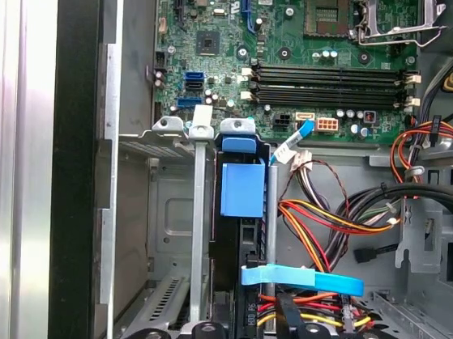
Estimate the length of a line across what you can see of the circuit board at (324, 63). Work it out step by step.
Real size ≈ 24.1 cm
Endpoints: (156, 58), (415, 66)
Apparent size = sqrt((415 - 156)^2 + (66 - 58)^2) = 259 px
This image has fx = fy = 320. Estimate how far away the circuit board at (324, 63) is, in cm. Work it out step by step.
Depth = focal length * real size / apparent size = 320 * 24.1 / 259 = 29.8 cm
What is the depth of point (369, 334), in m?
0.106
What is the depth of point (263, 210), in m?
0.167
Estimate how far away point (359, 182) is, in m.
0.310
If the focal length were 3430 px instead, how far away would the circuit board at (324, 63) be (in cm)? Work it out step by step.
Depth = focal length * real size / apparent size = 3430 * 24.1 / 259 = 319.2 cm
